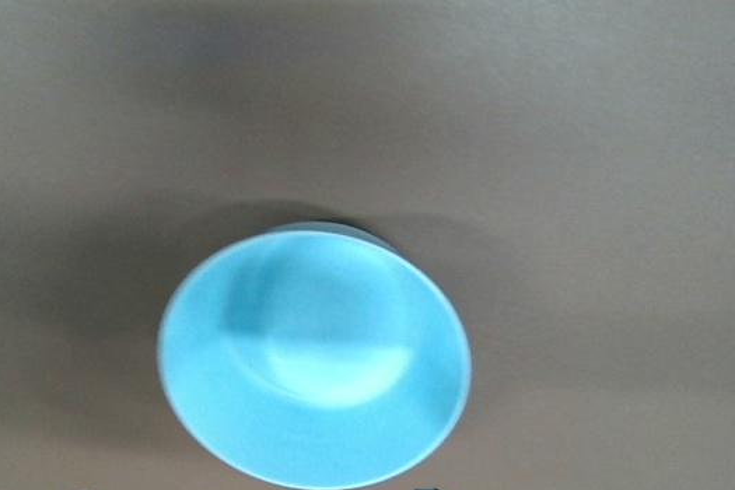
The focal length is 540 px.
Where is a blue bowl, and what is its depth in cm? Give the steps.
Pixel: (317, 354)
Endpoints: (217, 456), (409, 264)
Size in the image = √((409 - 217)² + (456 - 264)²) = 272 px
Actual size ≈ 11.7 cm
Distance from the camera = focal length × actual size / size in the image = 540 × 11.7 / 272 = 23.2 cm
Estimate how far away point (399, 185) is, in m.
0.216
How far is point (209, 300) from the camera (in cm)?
23.8
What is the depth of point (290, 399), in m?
0.266
